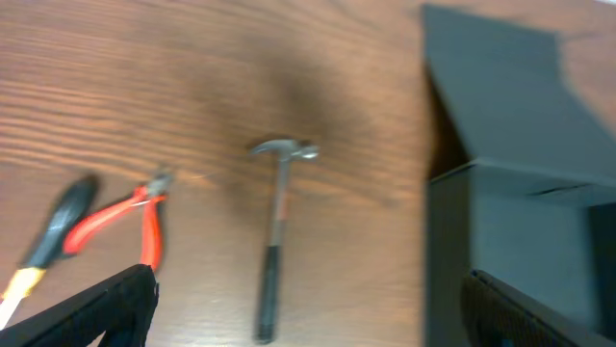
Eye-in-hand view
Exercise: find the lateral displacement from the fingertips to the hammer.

left by 1.6 cm

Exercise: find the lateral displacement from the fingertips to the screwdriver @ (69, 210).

left by 19.7 cm

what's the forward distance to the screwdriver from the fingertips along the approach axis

14.4 cm

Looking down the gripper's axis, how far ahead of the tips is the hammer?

21.6 cm

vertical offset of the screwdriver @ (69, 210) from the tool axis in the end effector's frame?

down by 6.7 cm

